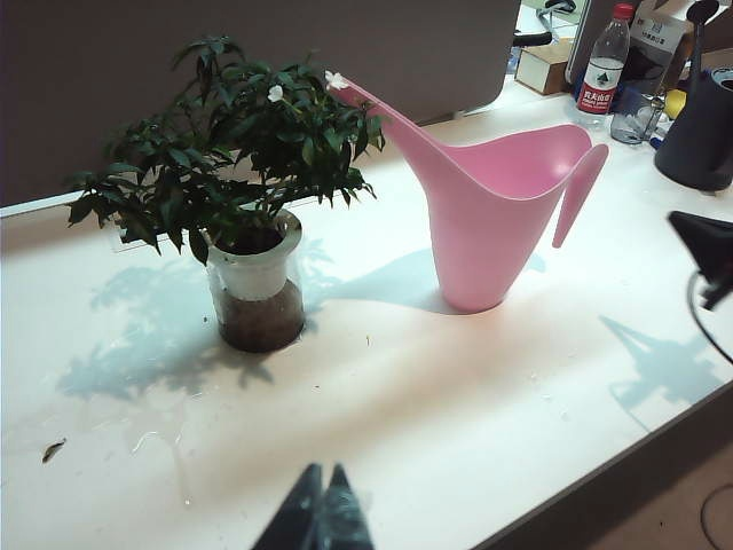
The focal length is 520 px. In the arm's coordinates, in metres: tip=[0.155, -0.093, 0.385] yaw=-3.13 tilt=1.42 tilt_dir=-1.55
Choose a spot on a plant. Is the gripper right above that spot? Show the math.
Plant: pixel (309, 124)
Going straight down, the gripper lands: below the image
Error right in the image ~ -0.046 m
Error up in the image ~ 0.335 m
Image right, in the arm's axes = (cos(yaw), sin(yaw)) = (cos(-3.13), sin(-3.13)) = (-1.000, -0.012)
Image up, in the arm's axes = (-sin(yaw), cos(yaw)) = (0.012, -1.000)
Move = error right * image right + error up * image up = -0.046 * (-1.000, -0.012) + 0.335 * (0.012, -1.000) = (0.050, -0.334) m
Goal = tip + move = (0.155, -0.093) + (0.050, -0.334) = (0.205, -0.427) m
Distance to move = sqrt(0.050**2 + (-0.334)**2) = 0.338 m
Lined up (within 0.02 m)? 0.338 >= 0.02, so no
